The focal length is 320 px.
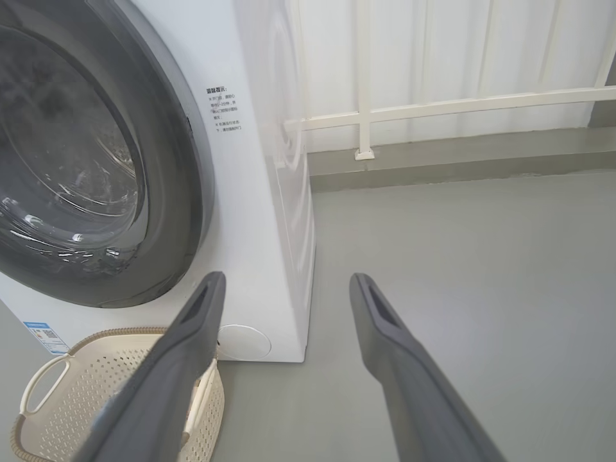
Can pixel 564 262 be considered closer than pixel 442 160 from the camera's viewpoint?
Yes

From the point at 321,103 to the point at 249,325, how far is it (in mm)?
992

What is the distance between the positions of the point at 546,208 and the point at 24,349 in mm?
1501

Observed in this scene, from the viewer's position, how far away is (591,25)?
106.2cm

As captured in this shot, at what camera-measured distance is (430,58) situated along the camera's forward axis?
3.819ft

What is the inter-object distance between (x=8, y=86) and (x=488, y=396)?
844 millimetres

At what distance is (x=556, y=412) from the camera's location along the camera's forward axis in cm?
49.8

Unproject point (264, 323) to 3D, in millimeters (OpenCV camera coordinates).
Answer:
(-78, 161, 537)

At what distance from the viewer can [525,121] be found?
52.33 inches

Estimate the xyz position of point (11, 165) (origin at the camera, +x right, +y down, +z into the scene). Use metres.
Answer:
(-0.461, -0.104, 0.447)

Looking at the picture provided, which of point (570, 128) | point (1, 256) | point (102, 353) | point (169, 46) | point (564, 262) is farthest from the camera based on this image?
point (570, 128)

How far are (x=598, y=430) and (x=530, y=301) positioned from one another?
0.273 m

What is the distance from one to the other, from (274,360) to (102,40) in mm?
546

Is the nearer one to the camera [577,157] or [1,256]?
[1,256]

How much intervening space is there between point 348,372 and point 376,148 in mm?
1054

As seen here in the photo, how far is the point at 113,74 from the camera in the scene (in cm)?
29.7

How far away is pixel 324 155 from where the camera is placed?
140.6 centimetres

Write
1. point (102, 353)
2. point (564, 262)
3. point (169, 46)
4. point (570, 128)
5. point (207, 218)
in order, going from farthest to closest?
point (570, 128)
point (564, 262)
point (102, 353)
point (207, 218)
point (169, 46)

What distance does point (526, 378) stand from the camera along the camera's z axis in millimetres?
551

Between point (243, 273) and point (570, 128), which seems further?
point (570, 128)

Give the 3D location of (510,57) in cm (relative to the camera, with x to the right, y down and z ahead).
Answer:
(67.1, -57.7, 113.5)

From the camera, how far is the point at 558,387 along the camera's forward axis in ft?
1.744

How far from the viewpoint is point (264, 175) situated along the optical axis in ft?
1.288
